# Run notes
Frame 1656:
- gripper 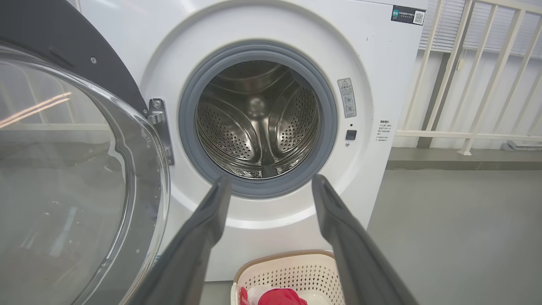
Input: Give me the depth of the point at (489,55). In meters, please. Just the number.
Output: 1.26
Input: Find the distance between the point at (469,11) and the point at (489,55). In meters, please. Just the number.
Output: 0.32
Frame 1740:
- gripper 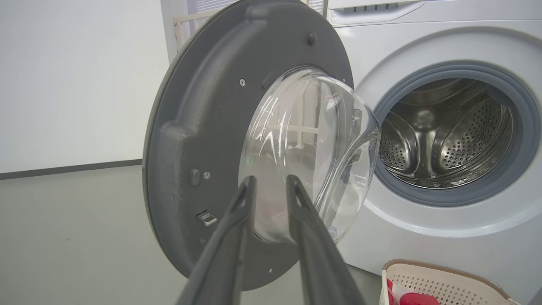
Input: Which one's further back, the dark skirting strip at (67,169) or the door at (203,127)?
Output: dark skirting strip
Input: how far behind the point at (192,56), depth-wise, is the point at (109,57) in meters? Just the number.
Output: 1.04
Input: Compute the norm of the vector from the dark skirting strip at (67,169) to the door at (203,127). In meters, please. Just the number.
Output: 1.77
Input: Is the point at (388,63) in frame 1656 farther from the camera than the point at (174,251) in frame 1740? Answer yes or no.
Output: Yes.
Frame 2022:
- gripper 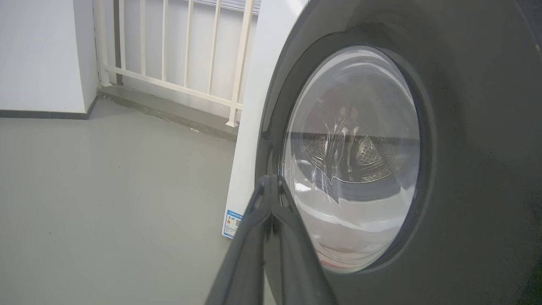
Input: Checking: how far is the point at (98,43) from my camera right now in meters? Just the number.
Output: 1.22
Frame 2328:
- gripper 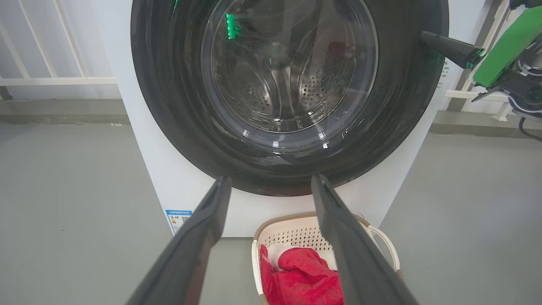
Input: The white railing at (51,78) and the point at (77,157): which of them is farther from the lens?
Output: white railing at (51,78)
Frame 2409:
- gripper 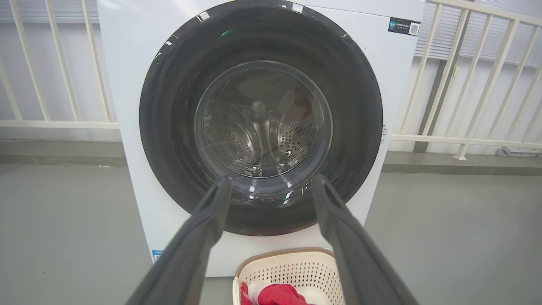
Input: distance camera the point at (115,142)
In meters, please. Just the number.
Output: 1.28
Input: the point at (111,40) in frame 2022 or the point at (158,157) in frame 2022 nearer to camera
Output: point at (158,157) in frame 2022
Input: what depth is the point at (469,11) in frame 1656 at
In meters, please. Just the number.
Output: 1.18
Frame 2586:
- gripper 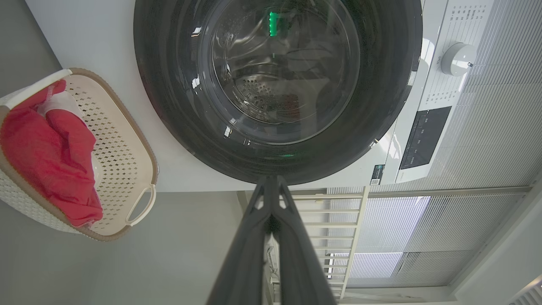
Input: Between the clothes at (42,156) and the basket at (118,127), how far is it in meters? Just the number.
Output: 0.15
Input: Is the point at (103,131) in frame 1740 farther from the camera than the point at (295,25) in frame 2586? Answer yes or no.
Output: Yes.
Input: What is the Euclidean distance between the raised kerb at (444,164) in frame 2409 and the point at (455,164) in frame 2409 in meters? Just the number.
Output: 0.10
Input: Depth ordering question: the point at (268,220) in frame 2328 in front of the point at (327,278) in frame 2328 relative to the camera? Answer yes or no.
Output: No.
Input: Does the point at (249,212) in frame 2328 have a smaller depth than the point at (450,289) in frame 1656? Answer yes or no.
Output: Yes.
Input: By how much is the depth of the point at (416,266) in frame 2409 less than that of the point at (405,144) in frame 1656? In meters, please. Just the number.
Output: 0.77
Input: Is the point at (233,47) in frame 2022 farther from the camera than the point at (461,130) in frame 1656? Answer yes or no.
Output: No.
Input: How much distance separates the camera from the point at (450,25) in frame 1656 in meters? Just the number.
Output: 1.21
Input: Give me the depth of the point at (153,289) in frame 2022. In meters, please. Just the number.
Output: 0.49
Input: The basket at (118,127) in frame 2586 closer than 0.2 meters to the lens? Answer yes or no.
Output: No.
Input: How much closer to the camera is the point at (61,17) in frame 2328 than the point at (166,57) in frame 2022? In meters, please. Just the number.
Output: 0.43
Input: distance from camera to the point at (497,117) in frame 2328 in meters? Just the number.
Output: 1.36
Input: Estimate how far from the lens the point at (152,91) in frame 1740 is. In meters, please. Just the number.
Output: 1.31
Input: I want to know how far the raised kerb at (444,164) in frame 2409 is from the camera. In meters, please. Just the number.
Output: 1.55
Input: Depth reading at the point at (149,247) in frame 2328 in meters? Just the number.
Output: 0.55
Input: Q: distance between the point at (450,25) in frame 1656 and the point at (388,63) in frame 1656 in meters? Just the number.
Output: 1.39
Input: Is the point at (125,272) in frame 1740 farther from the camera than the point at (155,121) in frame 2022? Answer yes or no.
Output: No.
